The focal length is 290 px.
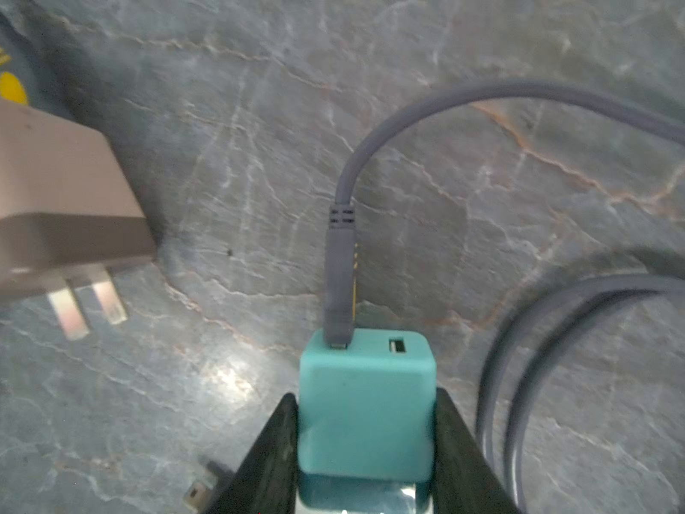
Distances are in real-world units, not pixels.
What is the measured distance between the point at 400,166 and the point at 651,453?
136mm

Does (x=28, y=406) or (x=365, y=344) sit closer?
(x=365, y=344)

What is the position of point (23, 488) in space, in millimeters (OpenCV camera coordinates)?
(-126, 86, 125)

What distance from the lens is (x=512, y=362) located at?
102mm

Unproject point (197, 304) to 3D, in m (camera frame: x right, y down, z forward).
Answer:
(-0.053, 0.016, 0.109)

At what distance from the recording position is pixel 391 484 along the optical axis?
0.080 metres

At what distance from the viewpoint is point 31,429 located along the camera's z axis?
0.400ft

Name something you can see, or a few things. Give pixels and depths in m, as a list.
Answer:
- teal plastic charger cube [367,400]: 0.080 m

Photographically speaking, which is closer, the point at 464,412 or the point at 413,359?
the point at 413,359

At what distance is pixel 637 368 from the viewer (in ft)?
0.322

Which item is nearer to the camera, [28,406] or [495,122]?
[495,122]

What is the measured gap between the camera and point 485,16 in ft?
0.294

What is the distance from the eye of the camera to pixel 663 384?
0.098 m

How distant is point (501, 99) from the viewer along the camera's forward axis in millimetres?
92

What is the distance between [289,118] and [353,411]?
0.090 meters

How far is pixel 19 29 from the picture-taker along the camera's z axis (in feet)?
0.340

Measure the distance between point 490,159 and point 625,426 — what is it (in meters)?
0.105

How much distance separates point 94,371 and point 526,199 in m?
0.170
